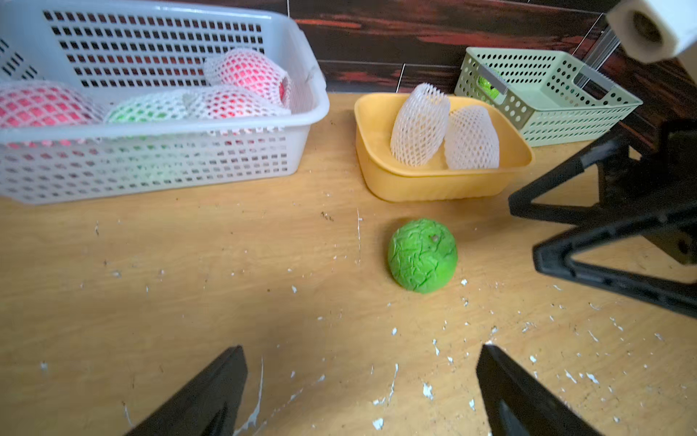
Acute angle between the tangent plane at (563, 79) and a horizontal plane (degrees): 86
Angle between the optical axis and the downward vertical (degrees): 37
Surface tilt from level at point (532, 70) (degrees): 85
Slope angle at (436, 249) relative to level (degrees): 10
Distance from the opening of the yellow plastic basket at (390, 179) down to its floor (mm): 57
